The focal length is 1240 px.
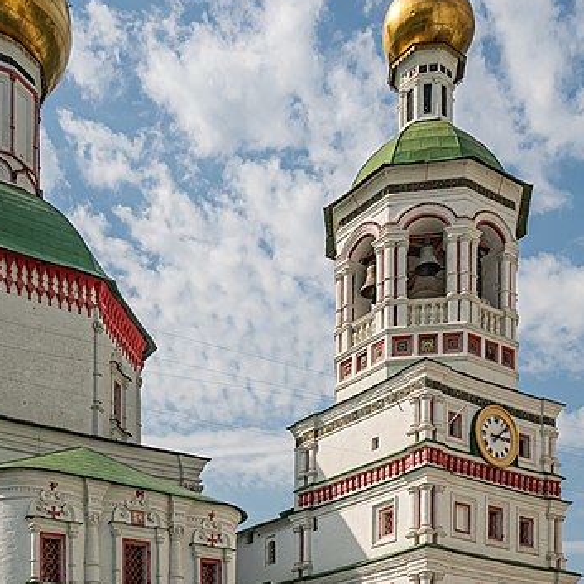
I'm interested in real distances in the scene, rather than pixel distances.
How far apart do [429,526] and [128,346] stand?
1159cm

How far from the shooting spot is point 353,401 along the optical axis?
3390cm

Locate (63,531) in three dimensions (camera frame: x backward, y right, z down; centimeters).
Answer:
(-2619, -487, 512)

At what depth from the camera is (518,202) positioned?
118 ft

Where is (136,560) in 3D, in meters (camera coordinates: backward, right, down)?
(-27.54, -3.47, 5.98)

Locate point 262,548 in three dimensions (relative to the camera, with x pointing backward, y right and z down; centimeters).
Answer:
(-3666, -89, 753)

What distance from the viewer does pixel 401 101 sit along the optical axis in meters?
38.4

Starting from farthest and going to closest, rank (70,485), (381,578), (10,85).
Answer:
(10,85), (381,578), (70,485)

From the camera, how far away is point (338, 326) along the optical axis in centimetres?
3572

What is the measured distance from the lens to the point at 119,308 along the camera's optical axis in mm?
36988

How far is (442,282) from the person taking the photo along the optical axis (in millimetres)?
35562

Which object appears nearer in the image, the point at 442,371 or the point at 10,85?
the point at 442,371

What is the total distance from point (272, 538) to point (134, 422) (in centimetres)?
535

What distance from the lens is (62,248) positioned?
114 feet

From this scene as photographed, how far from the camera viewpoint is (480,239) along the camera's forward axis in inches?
1377

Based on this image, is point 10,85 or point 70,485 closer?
point 70,485

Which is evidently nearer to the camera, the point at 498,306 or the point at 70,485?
the point at 70,485

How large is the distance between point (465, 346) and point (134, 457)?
9.46m

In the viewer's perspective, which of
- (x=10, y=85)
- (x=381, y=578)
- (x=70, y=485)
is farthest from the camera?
(x=10, y=85)

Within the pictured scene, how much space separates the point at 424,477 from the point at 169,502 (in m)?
6.60

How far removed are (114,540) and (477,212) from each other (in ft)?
45.2

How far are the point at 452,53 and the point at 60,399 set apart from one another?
16.0 meters

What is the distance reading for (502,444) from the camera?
3328 cm
